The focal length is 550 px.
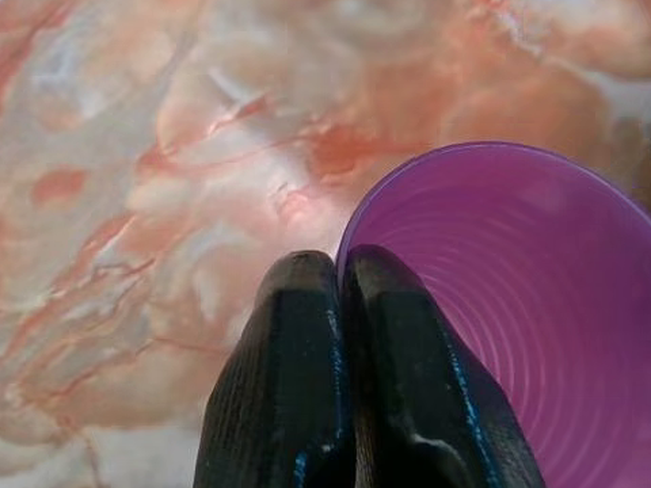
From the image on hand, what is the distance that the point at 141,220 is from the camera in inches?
8.78

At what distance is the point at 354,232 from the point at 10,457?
0.158 meters

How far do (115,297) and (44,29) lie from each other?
178 mm

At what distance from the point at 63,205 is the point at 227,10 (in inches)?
5.03

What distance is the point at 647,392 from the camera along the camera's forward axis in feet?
0.381

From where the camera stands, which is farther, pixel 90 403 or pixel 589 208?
pixel 90 403

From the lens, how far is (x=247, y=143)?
23.4cm

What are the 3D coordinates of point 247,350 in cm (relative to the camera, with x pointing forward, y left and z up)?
(7.0, 1.0, -1.3)

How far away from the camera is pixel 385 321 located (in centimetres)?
7.0

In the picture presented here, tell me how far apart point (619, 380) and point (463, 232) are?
4.5 centimetres

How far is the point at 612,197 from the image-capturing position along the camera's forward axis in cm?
11.5

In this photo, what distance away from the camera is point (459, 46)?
0.796 ft

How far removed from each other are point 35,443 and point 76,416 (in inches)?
0.63

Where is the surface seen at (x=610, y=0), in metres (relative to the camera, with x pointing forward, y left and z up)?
(0.256, -0.128, 0.110)

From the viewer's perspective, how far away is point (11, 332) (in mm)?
208

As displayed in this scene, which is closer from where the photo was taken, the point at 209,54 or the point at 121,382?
the point at 121,382

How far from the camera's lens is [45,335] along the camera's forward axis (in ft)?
0.673

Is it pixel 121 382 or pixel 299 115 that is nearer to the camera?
pixel 121 382

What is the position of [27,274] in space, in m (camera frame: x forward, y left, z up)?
(0.219, 0.121, -0.013)

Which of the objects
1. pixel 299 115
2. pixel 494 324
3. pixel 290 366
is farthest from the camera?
pixel 299 115

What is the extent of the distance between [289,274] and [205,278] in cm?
13.0

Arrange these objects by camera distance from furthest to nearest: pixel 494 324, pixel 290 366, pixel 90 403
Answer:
1. pixel 90 403
2. pixel 494 324
3. pixel 290 366

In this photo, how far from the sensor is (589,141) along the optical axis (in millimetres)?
229
